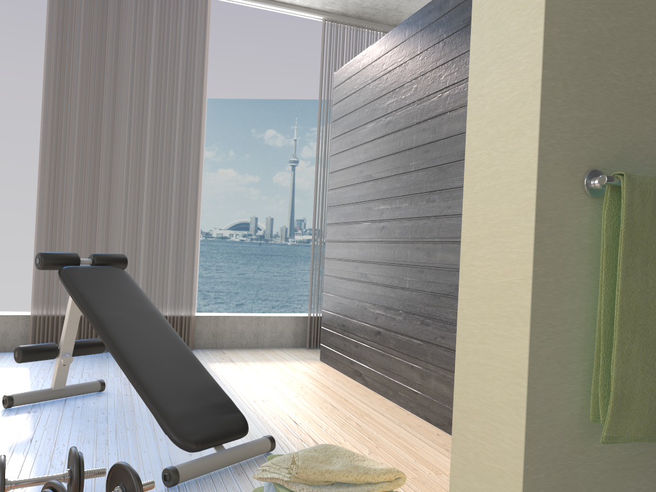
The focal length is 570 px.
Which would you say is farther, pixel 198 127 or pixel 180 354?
pixel 198 127

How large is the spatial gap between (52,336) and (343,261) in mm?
2115

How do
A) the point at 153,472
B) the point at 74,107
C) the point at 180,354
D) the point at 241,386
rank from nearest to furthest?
1. the point at 153,472
2. the point at 180,354
3. the point at 241,386
4. the point at 74,107

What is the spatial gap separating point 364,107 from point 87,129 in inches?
78.1

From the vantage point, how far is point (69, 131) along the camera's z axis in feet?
13.1

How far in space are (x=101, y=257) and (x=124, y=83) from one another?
6.12 ft

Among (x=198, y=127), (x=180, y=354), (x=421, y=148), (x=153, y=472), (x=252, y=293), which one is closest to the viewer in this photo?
(x=153, y=472)

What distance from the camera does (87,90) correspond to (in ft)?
13.3

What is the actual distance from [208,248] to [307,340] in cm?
3107

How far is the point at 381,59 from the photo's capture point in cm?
348

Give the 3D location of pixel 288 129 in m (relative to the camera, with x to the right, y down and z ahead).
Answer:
(-2.37, -7.01, 34.24)

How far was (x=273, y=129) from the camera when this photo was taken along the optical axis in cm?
3438

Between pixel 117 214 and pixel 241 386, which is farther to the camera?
pixel 117 214

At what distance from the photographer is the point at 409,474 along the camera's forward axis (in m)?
2.12

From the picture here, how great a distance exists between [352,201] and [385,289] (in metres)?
0.77

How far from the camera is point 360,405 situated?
3042 millimetres

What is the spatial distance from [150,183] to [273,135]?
3089 centimetres

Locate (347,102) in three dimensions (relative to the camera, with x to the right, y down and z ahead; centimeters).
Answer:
(14, -100, 395)

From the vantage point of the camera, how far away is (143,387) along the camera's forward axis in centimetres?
214

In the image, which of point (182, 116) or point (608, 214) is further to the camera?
point (182, 116)

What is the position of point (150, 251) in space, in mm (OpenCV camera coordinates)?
(-1313, 40, 4210)

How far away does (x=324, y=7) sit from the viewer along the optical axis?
4559 millimetres

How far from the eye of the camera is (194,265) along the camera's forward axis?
432 cm
